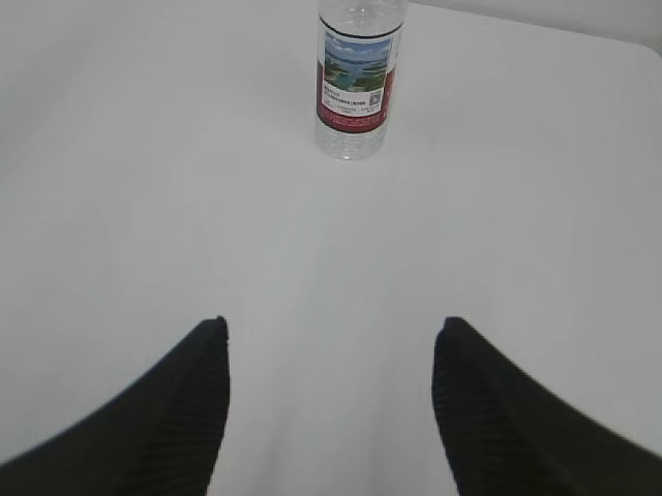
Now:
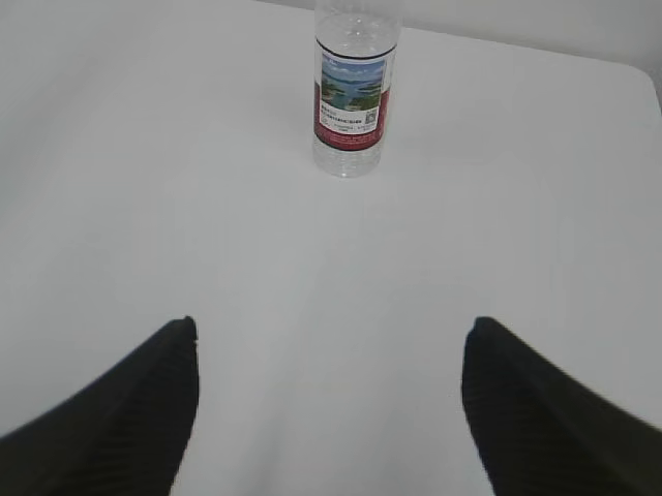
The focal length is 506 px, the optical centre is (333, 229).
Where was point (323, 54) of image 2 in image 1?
[326, 32]
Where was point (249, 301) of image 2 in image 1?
[249, 286]
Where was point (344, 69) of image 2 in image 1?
[348, 49]
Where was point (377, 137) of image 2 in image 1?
[381, 119]
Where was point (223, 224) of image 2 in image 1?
[223, 208]
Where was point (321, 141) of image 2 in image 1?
[323, 122]
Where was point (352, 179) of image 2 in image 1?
[354, 162]
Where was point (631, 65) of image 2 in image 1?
[643, 46]
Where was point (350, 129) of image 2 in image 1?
[353, 111]
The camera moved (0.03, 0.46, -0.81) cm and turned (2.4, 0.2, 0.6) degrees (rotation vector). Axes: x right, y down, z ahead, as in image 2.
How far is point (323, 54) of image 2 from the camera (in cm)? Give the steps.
In image 1: (326, 32)
Lens distortion: small
Without the rotation = (326, 32) rotated by (-2.4, -0.2, -0.6) degrees = (322, 56)
Disparity in y = 56 − 54 = 2 px, too small to triangulate
Estimated depth ≈ 37.7 cm
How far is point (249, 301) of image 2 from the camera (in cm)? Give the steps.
In image 1: (249, 286)
Lens distortion: small
Without the rotation = (249, 286) rotated by (-2.4, -0.2, -0.6) degrees = (247, 309)
Disparity in y = 309 − 301 = 8 px, too small to triangulate
Estimated depth ≈ 37.4 cm
